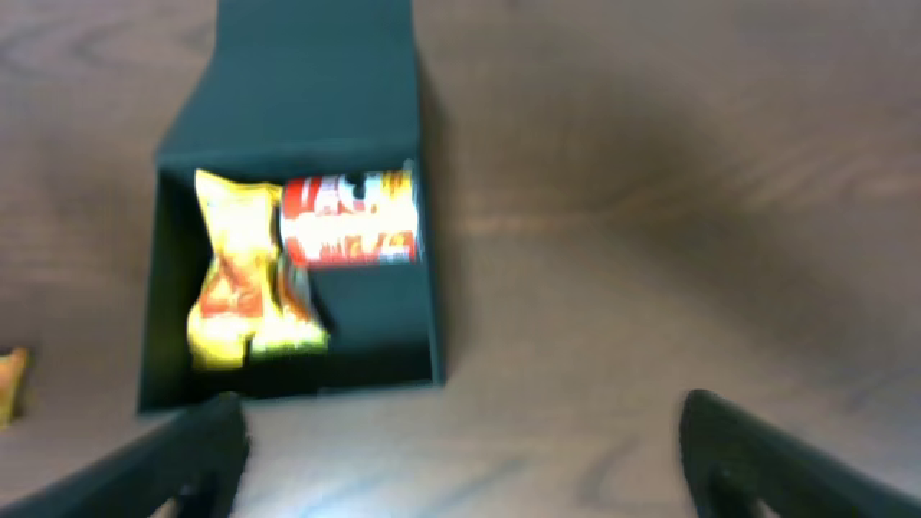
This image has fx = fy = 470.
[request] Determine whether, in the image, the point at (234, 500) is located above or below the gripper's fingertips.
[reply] Below.
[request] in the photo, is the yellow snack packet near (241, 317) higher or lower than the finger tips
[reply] Higher.
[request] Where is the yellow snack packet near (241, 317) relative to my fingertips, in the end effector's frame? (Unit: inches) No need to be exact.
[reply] 6 inches to the left; 4 inches down; 8 inches forward.
